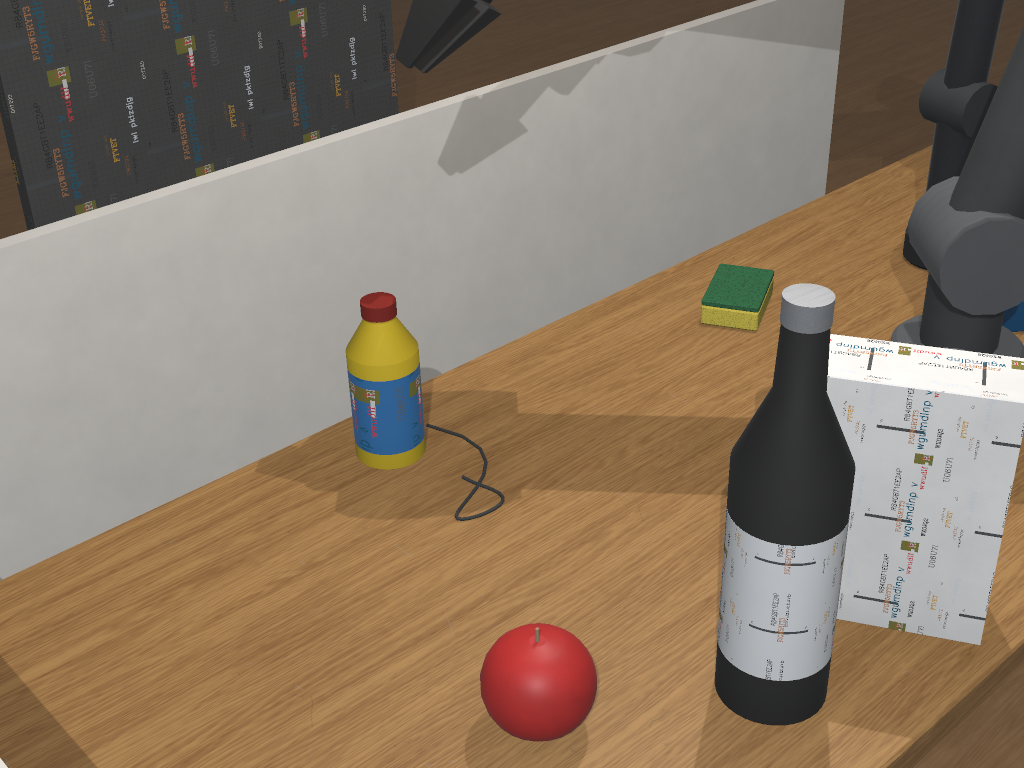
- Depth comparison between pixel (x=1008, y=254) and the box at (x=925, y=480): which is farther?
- pixel (x=1008, y=254)
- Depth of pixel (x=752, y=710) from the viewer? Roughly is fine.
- 89 cm
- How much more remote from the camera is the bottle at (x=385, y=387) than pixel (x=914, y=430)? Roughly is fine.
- 24 cm
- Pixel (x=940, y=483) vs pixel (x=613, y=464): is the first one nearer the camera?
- yes
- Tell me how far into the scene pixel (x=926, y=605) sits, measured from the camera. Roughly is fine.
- 95 cm
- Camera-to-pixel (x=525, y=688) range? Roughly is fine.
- 84 cm
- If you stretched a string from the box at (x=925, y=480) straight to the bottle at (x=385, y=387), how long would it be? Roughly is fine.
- 45 cm
